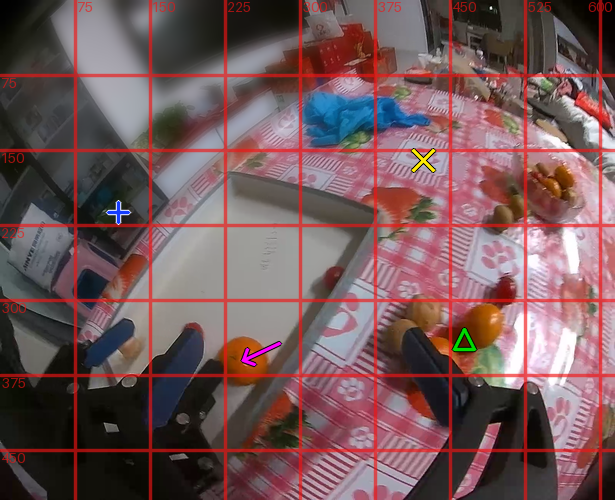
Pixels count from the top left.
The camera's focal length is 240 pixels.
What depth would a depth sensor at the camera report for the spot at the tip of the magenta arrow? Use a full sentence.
From the viewpoint of this photo, the spot at the tip of the magenta arrow is 15.8 cm away.

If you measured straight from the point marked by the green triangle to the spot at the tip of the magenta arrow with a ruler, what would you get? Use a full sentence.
The real-world distance between the point marked by the green triangle and the spot at the tip of the magenta arrow is approximately 17.4 cm.

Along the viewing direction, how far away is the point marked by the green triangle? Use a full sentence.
The estimated depth of the point marked by the green triangle from the camera is 15.1 cm.

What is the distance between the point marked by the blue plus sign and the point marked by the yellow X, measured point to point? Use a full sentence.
Taking depth into account, the point marked by the blue plus sign and the point marked by the yellow X are 155.9 cm apart.

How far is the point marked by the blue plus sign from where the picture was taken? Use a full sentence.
The camera sees the point marked by the blue plus sign at a depth of 112.0 cm.

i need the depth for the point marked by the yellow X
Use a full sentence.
In camera coordinates, the point marked by the yellow X has a depth of 26.5 cm.

